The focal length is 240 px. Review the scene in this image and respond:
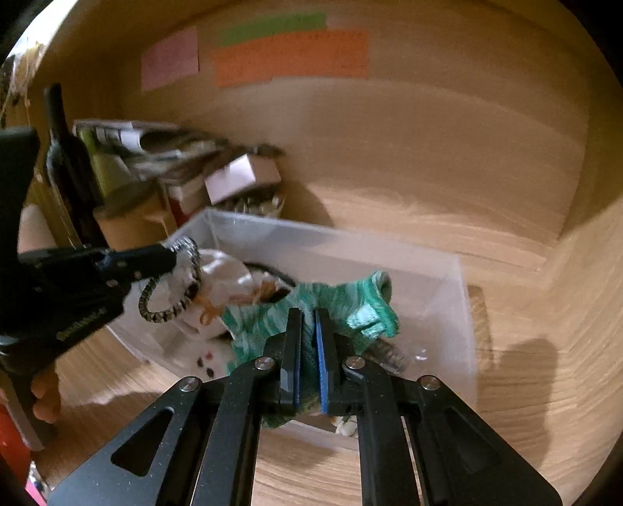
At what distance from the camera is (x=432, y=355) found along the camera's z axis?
0.18 meters

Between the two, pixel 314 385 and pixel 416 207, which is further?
pixel 416 207

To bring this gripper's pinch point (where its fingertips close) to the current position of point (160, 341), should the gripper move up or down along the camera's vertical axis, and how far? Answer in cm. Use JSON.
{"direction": "down", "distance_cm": 4.5}

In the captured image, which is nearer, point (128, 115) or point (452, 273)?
point (452, 273)

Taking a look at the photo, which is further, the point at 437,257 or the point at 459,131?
the point at 459,131

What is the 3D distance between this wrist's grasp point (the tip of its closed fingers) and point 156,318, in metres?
0.10

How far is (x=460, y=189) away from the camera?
24.5 cm

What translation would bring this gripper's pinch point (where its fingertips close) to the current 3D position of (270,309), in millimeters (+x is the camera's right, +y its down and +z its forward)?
(-22, -5, 11)

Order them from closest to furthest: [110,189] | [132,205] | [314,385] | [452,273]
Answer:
[314,385] → [452,273] → [132,205] → [110,189]

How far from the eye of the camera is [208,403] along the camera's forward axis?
6.3cm

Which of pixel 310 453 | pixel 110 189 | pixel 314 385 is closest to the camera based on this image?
pixel 314 385

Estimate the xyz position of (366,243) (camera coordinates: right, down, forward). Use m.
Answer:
(0.051, -0.012, 0.200)

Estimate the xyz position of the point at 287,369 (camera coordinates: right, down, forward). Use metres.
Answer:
(-0.007, 0.039, 0.078)

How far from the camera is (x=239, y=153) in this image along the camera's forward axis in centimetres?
26.6

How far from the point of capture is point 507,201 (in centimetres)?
22.3

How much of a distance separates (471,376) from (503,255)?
10.69 inches

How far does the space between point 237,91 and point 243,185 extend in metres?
0.14

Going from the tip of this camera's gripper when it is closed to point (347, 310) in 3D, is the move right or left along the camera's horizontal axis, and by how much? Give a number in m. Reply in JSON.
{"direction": "right", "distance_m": 0.022}

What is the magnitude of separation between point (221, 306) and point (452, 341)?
0.529ft

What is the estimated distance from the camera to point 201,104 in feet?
0.93

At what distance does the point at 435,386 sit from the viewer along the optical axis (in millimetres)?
64

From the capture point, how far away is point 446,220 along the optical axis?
276mm

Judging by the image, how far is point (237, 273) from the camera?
0.597 ft

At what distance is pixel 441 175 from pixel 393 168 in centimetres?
6.1

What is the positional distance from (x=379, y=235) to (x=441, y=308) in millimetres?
162

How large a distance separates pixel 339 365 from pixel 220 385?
44mm

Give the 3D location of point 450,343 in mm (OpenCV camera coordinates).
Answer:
(102, 61, 140)
